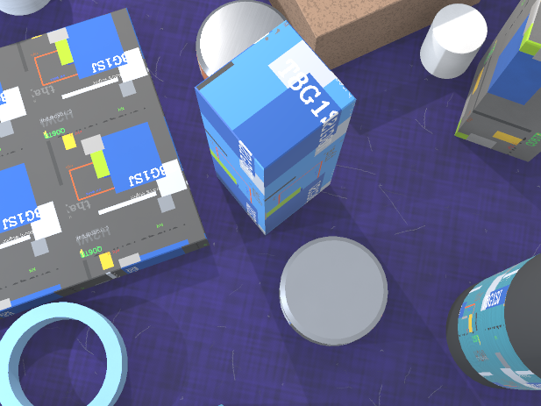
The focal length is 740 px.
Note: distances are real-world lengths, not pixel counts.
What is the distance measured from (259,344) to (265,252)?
7.5 centimetres

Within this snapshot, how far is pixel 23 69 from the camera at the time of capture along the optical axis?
2.053 ft

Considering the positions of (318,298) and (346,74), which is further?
(346,74)

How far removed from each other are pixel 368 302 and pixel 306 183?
106mm

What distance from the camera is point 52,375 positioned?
59.7 cm

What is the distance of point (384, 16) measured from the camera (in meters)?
0.600

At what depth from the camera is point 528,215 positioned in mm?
629

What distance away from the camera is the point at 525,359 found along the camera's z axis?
440mm

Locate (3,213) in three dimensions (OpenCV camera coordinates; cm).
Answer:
(-21.3, 0.8, 59.7)

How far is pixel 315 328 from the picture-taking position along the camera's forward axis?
57.2 cm

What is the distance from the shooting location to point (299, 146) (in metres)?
0.440

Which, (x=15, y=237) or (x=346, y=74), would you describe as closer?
(x=15, y=237)

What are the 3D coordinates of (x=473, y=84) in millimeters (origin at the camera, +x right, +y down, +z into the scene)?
(176, -102, 639)

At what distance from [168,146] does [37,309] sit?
0.166 meters

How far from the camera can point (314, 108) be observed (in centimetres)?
43.9

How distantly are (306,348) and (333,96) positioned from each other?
0.798 ft
